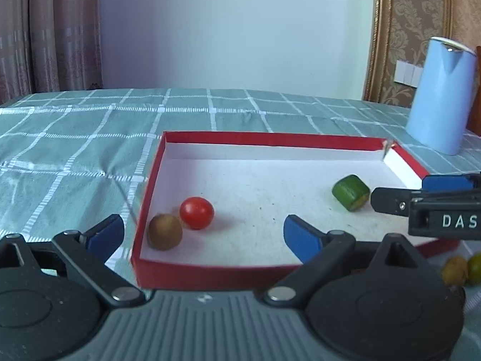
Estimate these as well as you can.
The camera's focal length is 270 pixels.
**Along the camera's left-right direction, which way would the brown kiwi have to move to get farther from the green cucumber chunk: left or right?**
left

**Starting from the centre of the picture, which direction leads toward the brown kiwi, right or left?**
left

**If the image were cropped to keep only x < width / 2, would the green cucumber chunk be cut out?**
yes

